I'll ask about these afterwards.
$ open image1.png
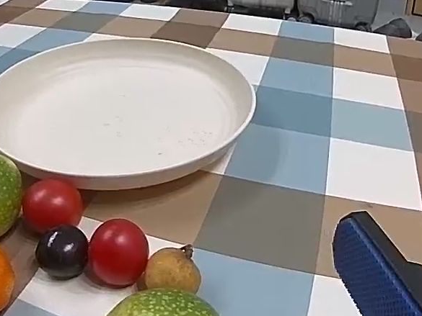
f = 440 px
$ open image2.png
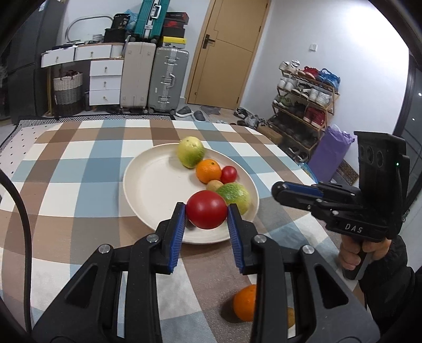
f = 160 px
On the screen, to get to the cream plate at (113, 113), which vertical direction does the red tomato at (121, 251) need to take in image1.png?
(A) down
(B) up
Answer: (B)
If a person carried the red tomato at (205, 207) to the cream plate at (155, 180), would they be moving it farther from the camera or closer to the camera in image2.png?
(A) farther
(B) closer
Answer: (A)
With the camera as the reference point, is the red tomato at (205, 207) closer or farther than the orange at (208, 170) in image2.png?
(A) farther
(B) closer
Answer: (B)
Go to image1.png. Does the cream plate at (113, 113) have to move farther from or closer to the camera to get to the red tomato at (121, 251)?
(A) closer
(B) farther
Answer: (A)
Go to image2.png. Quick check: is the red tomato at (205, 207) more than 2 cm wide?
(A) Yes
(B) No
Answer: (A)
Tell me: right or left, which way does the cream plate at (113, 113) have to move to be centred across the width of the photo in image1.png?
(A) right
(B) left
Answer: (A)
